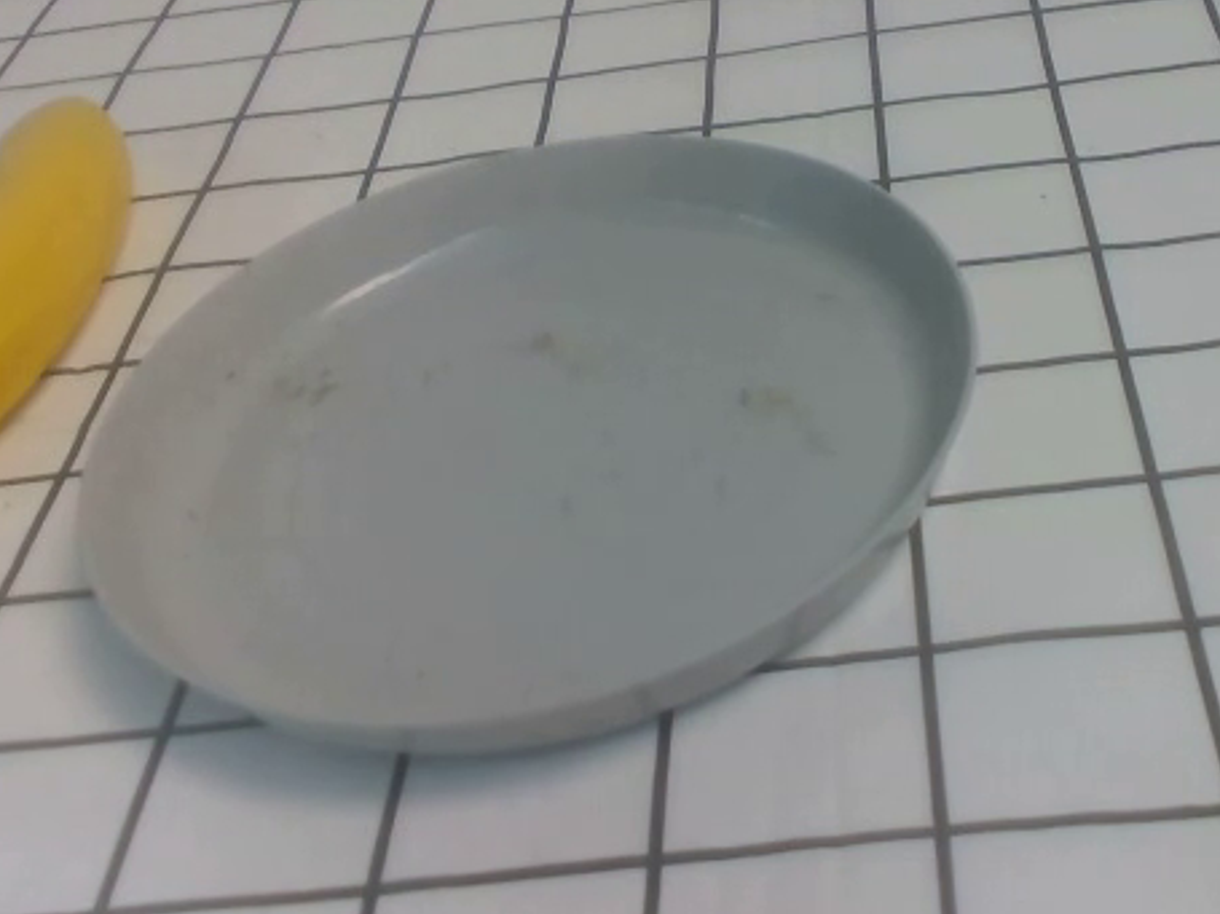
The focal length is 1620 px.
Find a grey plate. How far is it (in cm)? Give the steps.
Pixel: (518, 435)
Edge pixels: (78, 549), (973, 350)
Apparent size = √((973 − 78)² + (549 − 350)²) = 917 px
True size ≈ 18.8 cm
Depth = focal length × true size / apparent size = 1620 × 18.8 / 917 = 33.2 cm
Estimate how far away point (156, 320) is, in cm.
42.1
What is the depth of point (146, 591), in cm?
33.4
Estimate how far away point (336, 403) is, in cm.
38.0
